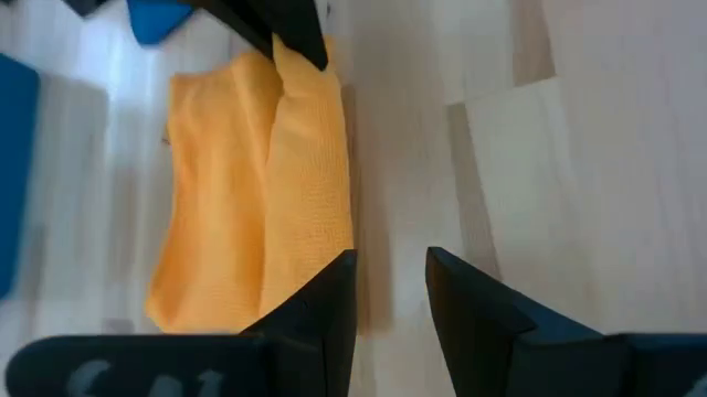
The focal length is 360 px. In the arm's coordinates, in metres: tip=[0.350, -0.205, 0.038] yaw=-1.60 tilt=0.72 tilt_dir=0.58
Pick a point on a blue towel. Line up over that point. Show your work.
Blue towel: at (18, 76)
Going straight down, the gripper lands at: (438, 270)
Gap right in the picture ~ -0.399 m
Gap up in the picture ~ 0.193 m
Picture right, in the arm's axes = (cos(yaw), sin(yaw)) = (cos(-1.60), sin(-1.60)) = (-0.029, -1.000)
Picture up, in the arm's axes = (-sin(yaw), cos(yaw)) = (1.000, -0.029)
Move = gap right * picture right + gap up * picture up = -0.399 * (-0.029, -1.000) + 0.193 * (1.000, -0.029) = (0.205, 0.393) m
Goal = tip + move = (0.350, -0.205) + (0.205, 0.393) = (0.555, 0.188) m
Length of the move = sqrt(0.205**2 + 0.393**2) = 0.443 m
Lined up already (within 0.02 m)? 0.443 >= 0.02, so no
